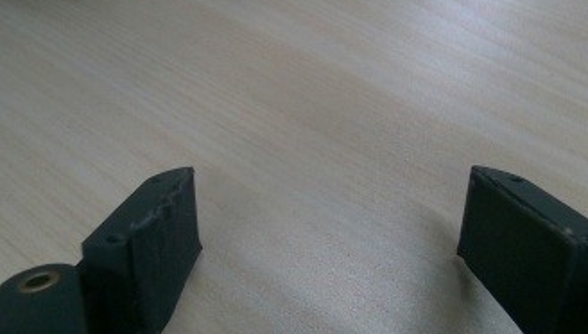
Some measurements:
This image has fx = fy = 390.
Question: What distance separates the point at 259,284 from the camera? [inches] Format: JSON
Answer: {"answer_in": 4.3}

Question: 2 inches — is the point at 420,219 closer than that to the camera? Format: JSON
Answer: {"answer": false}

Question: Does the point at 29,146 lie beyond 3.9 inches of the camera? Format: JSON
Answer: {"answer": true}

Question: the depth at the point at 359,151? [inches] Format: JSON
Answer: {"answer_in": 5.1}

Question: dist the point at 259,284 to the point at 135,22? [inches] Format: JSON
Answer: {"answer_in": 4.8}

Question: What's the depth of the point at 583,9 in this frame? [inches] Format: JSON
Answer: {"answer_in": 6.5}

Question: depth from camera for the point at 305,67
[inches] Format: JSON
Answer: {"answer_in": 5.8}

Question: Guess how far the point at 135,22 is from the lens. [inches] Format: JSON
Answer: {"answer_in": 6.3}

